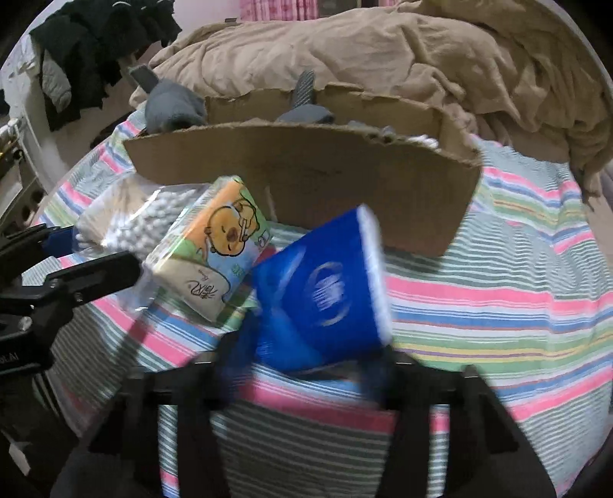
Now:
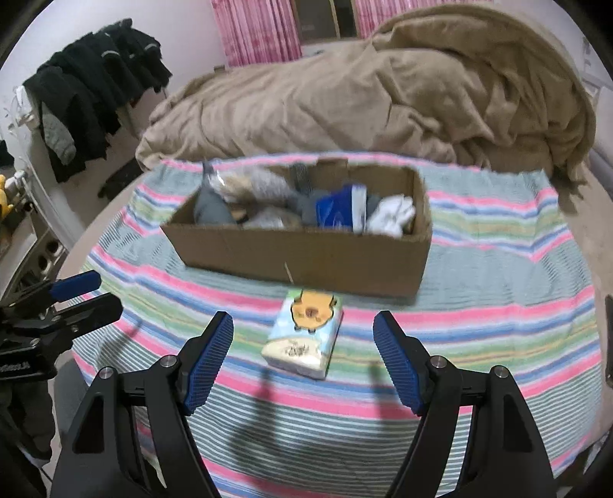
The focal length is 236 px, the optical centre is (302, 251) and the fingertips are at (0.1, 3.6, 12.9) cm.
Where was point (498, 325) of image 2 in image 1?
[531, 315]
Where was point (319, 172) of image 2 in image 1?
[327, 99]
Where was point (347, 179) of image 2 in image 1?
[361, 109]
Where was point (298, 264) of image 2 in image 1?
[285, 186]
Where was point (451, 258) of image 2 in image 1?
[478, 225]
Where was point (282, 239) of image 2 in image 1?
[267, 145]
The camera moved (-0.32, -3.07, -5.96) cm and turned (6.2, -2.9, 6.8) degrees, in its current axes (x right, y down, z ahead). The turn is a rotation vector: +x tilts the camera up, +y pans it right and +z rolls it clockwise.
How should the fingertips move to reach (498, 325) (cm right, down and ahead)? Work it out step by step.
Match in image 1: (531, 315)
Lens distortion: too large to triangulate
Depth by eye: about 14.8 cm
Right of the camera: about 17.3 cm
Down from the camera: about 6.6 cm
From the fingertips = (right, down, depth) - fingertips = (17.3, 6.6, 14.8) - (0.1, 3.6, 12.9) = (17.2, 3.0, 1.9) cm
Is that point where the fingertips would close? no
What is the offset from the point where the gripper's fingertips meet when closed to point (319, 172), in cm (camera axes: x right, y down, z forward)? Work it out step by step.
Match in image 1: (327, 99)
Lens distortion: too large to triangulate
Depth by eye: about 25.6 cm
Right of the camera: about 1.9 cm
Down from the camera: about -8.8 cm
From the fingertips = (right, down, depth) - fingertips = (1.9, -8.8, 25.6) - (0.1, 3.6, 12.9) = (1.8, -12.4, 12.7) cm
Is that point where the fingertips would close? no
